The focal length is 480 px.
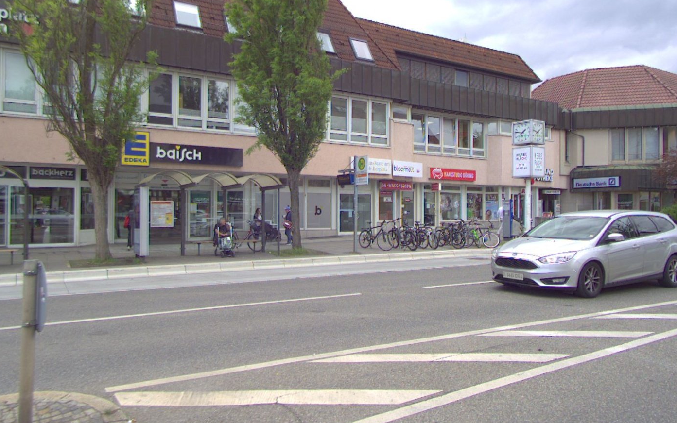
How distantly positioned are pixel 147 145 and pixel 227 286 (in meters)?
11.6

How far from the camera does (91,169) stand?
13643 millimetres

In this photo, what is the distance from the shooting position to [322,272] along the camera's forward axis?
11494 millimetres

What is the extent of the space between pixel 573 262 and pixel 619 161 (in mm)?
28384

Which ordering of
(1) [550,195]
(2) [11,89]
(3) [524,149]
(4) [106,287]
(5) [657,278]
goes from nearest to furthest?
(4) [106,287]
(5) [657,278]
(2) [11,89]
(3) [524,149]
(1) [550,195]

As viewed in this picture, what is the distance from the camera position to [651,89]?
3518 centimetres

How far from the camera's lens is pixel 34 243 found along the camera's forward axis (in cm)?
1749

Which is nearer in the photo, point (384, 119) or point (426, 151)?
point (384, 119)

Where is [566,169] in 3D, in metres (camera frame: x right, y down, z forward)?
(16.34, -2.93, 35.86)

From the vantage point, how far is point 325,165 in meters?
23.4

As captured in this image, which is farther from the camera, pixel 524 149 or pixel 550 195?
pixel 550 195

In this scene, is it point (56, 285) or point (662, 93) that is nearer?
point (56, 285)

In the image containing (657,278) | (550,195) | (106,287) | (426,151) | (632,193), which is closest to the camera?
(106,287)

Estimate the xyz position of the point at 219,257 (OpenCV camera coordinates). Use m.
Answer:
(-3.64, 1.36, 14.42)

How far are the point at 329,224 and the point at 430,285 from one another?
16.0 meters

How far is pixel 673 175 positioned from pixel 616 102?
746 centimetres

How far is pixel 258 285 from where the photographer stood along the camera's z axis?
30.5ft

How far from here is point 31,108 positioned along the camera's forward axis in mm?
16752

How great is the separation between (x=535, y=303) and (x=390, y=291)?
2.35 m

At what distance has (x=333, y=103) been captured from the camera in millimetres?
25680

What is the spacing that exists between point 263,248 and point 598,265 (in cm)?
1119

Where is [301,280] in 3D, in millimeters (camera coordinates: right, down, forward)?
(-795, 1383, 9932)

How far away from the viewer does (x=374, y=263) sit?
44.7 ft
